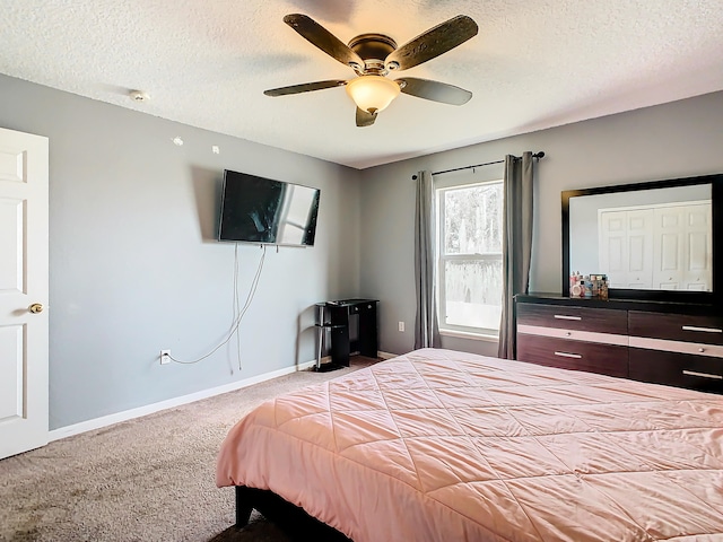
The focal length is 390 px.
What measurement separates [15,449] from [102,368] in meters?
0.67

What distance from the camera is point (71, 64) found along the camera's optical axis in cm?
239

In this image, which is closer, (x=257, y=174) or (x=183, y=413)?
(x=183, y=413)

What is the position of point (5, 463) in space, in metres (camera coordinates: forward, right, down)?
(2.38, -2.20, 1.19)

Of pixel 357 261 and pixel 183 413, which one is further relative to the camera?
pixel 357 261

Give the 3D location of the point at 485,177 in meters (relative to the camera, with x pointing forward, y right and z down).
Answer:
(4.03, 1.29, -0.97)

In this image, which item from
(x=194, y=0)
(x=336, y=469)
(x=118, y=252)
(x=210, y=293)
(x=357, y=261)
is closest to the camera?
(x=336, y=469)

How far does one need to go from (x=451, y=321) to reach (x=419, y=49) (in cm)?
320

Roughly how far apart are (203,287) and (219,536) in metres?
2.27

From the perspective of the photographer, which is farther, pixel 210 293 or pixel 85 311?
pixel 210 293

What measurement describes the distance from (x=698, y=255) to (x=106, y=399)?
4.57 metres

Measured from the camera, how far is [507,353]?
3.71m

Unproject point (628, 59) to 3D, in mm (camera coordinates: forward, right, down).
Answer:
(2330, 1615, -1280)

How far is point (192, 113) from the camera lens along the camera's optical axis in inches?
126

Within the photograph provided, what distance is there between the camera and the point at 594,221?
129 inches

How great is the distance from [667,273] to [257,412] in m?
3.10

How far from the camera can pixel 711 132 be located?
2.82 metres

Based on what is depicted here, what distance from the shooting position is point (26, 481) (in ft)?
7.19

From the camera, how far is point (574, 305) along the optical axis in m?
3.00

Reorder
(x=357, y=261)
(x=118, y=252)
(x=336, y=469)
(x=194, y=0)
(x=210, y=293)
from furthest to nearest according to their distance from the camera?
(x=357, y=261)
(x=210, y=293)
(x=118, y=252)
(x=194, y=0)
(x=336, y=469)

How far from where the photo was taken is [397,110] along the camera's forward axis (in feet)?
10.4

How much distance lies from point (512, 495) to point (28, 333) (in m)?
3.00

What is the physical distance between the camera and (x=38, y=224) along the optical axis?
2.57m
